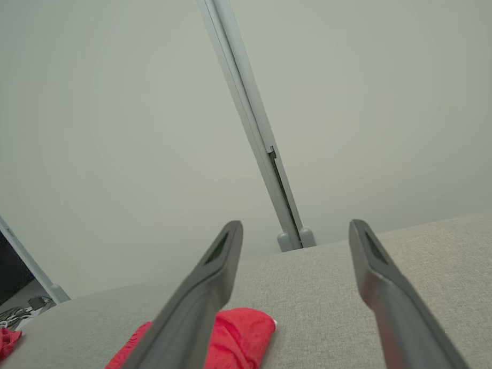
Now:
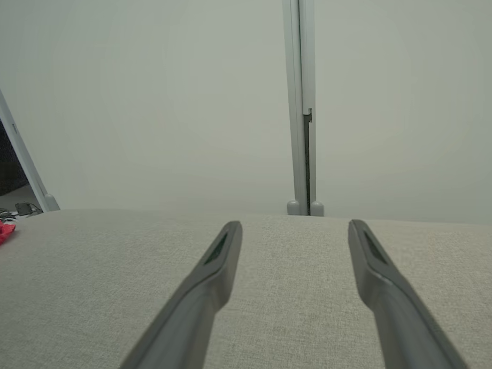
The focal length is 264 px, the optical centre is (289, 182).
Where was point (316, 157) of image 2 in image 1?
[292, 188]
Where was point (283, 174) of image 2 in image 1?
[265, 211]
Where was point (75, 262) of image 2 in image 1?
[75, 357]
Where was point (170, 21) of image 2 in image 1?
[126, 102]
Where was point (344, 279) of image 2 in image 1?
[314, 316]
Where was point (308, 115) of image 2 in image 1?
[271, 152]
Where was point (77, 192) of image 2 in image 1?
[80, 276]
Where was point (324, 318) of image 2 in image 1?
[295, 362]
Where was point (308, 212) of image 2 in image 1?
[299, 242]
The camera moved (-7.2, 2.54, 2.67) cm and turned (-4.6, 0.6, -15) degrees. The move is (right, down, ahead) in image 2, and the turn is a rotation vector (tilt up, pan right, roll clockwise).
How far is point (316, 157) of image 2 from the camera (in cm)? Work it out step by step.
Match in image 1: (292, 188)
Lens distortion: small
With the camera's turn undone = (292, 188) rotated by (4.6, -0.6, 15) degrees = (290, 167)
Shift in x = 290 - 316 = -26 px
Pixels from centre = 290 - 289 = 1 px
Depth = (focal length * move right - pixels from centre * move ahead) / shift = (264 * (-7.2) - 1 * 2.67) / (-26) = (-1900.8 - 2.67) / (-26) = -1903.47 / (-26) = 73.2 cm
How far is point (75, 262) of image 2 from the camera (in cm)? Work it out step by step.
Match in image 1: (75, 357)
Lens distortion: too large to triangulate
Depth ~ 34.7 cm
